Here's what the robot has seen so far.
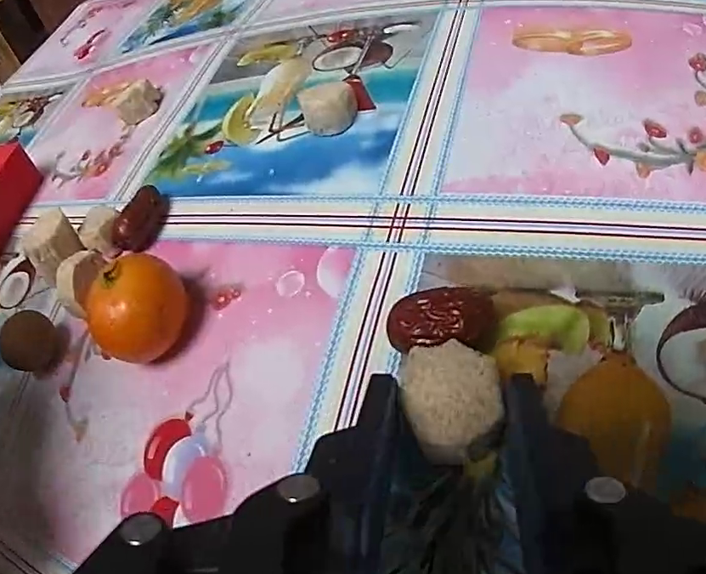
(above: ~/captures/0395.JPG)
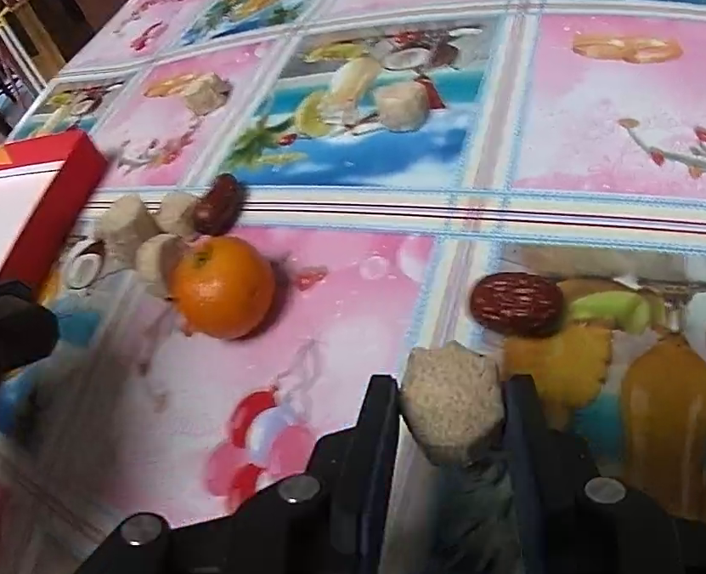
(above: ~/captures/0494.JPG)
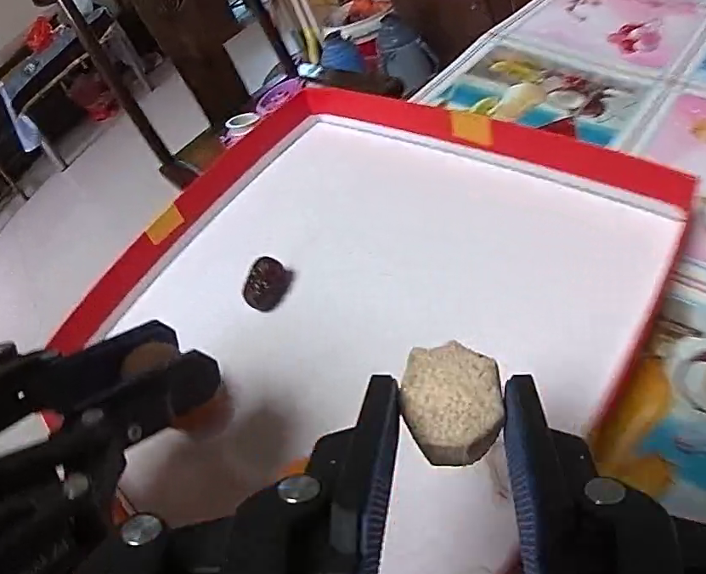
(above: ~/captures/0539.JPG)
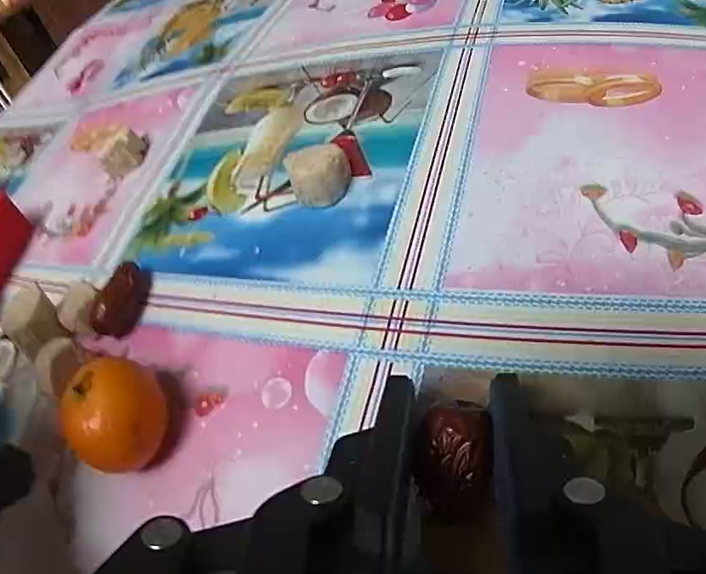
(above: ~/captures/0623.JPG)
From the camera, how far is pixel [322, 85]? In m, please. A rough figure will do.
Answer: Around 0.23 m
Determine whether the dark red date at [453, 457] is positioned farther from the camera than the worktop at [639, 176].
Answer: No
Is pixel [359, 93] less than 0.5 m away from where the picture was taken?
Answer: Yes
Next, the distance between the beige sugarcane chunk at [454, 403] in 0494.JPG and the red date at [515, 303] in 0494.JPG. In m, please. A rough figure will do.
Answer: Around 0.04 m
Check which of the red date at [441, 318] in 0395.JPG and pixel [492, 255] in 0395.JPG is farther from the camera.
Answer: Pixel [492, 255] in 0395.JPG
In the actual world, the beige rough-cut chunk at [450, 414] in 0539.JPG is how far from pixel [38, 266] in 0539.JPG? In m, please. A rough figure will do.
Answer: Around 2.77 m
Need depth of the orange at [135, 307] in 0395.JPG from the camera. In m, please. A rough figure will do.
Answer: Around 0.15 m
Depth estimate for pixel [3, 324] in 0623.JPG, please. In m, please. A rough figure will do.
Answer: Around 0.18 m
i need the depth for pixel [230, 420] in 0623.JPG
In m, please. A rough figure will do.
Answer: Around 0.15 m
